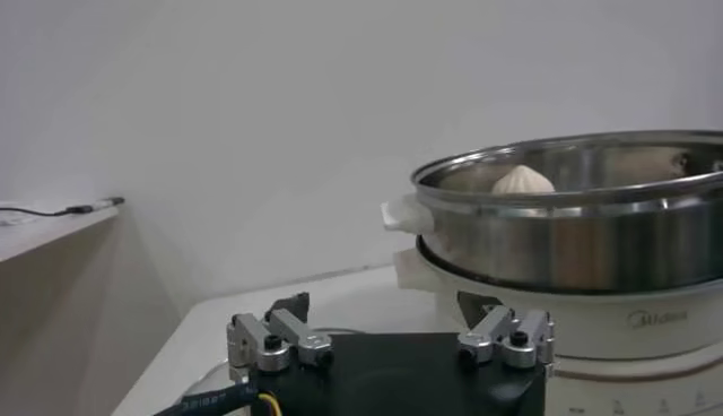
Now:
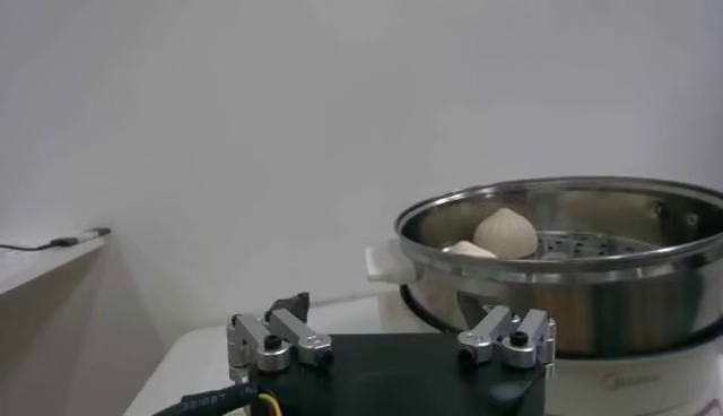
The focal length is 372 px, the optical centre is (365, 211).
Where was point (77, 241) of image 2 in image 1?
[92, 209]
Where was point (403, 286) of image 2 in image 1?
[420, 238]
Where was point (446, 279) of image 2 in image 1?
[466, 223]
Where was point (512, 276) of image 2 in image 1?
[532, 212]
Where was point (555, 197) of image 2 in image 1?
[574, 155]
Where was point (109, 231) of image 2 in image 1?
[122, 200]
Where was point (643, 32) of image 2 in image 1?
out of view
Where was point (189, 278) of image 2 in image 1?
[202, 247]
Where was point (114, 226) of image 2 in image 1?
[128, 195]
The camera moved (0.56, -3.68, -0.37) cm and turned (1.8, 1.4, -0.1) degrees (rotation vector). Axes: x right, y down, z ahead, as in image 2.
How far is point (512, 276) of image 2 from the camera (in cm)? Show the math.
Match in image 1: (532, 212)
Lens distortion: small
With the camera's turn undone = (532, 212) rotated by (-1.8, -1.4, 0.1) degrees = (521, 224)
Disparity in y = 224 - 276 = -52 px
Pixels from centre = 224 - 211 = 13 px
Depth = (focal length * move down - pixels from centre * move ahead) / disparity = (372 * (-3.68) - 13 * (-0.37)) / (-52) = (-1368.96 - (-4.81)) / (-52) = -1364.15 / (-52) = 26.2 cm
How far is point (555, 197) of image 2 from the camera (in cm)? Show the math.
Match in image 1: (574, 155)
Lens distortion: small
With the camera's turn undone = (574, 155) rotated by (-1.8, -1.4, 0.1) degrees = (561, 168)
Disparity in y = 168 - 197 = -29 px
Pixels from centre = 168 - 211 = -43 px
Depth = (focal length * move down - pixels from centre * move ahead) / disparity = (372 * (-3.68) - (-43) * (-0.37)) / (-29) = (-1368.96 - 15.91) / (-29) = -1384.87 / (-29) = 47.8 cm
